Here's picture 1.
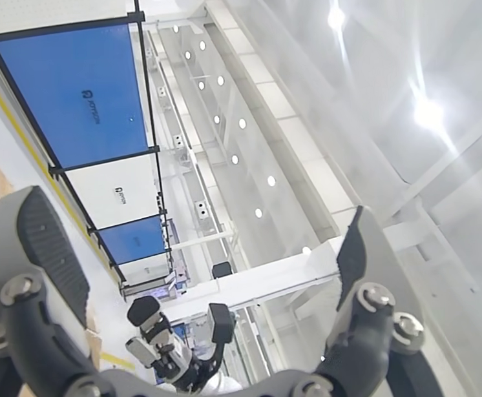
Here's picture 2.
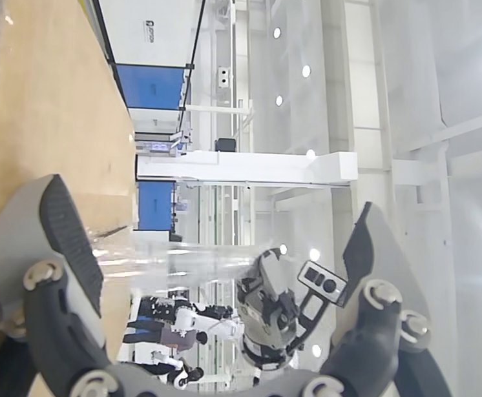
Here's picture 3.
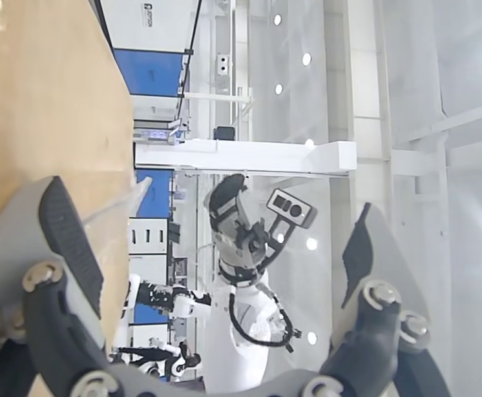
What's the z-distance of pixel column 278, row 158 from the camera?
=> Pixel column 278, row 158 sits about 5.90 m away.
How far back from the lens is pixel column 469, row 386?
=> Somewhere near 4.39 m.
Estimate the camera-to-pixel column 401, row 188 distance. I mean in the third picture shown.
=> Somewhere near 5.30 m.
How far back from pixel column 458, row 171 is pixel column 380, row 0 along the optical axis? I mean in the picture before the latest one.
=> That's about 0.70 m.
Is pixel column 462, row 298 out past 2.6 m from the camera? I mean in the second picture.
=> Yes
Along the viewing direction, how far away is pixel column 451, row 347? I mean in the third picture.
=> 4.66 m, roughly.
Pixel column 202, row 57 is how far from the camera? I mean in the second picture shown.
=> Approximately 6.20 m.
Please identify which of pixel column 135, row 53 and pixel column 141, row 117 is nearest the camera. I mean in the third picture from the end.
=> Pixel column 135, row 53.
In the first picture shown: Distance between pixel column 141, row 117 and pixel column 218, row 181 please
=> My estimate is 4.90 m.
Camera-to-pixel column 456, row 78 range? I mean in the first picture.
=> Around 3.89 m.
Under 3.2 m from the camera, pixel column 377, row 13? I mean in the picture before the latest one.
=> No
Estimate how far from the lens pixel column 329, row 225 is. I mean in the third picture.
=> About 6.21 m from the camera.
